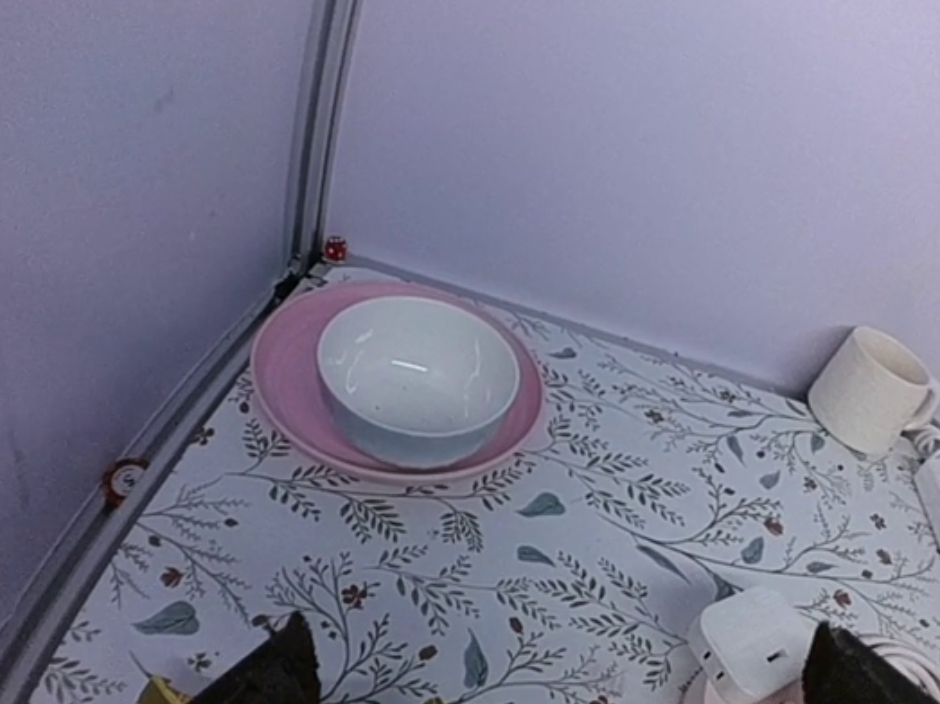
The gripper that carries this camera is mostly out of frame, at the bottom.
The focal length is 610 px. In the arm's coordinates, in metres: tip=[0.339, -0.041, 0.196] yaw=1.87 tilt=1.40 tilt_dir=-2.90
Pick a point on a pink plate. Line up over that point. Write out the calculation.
Pink plate: at (288, 394)
Going straight down, the gripper lands: below the image
Offset right in the image ≈ -0.122 m
Offset up in the image ≈ 0.228 m
Image right, in the arm's axes = (cos(yaw), sin(yaw)) = (cos(1.87), sin(1.87)) = (-0.295, 0.956)
Image up, in the arm's axes = (-sin(yaw), cos(yaw)) = (-0.956, -0.295)
Move = offset right · image right + offset up · image up = -0.122 · (-0.295, 0.956) + 0.228 · (-0.956, -0.295) = (-0.182, -0.184) m
New position = tip + move = (0.339, -0.041) + (-0.182, -0.184) = (0.157, -0.225) m
Length of the move = √((-0.182)² + (-0.184)²) = 0.259 m
Lined up before the move (within 0.02 m)? 0.259 ≥ 0.02, so no
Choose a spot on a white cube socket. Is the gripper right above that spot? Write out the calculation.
White cube socket: at (752, 638)
Going straight down, the gripper lands: below the image
Offset right in the image ≈ 0.148 m
Offset up in the image ≈ 0.099 m
Image right, in the arm's axes = (cos(yaw), sin(yaw)) = (cos(1.87), sin(1.87)) = (-0.295, 0.956)
Image up, in the arm's axes = (-sin(yaw), cos(yaw)) = (-0.956, -0.295)
Move = offset right · image right + offset up · image up = 0.148 · (-0.295, 0.956) + 0.099 · (-0.956, -0.295) = (-0.138, 0.112) m
New position = tip + move = (0.339, -0.041) + (-0.138, 0.112) = (0.201, 0.071) m
Length of the move = √((-0.138)² + 0.112²) = 0.178 m
Lined up (within 0.02 m)? 0.178 ≥ 0.02, so no
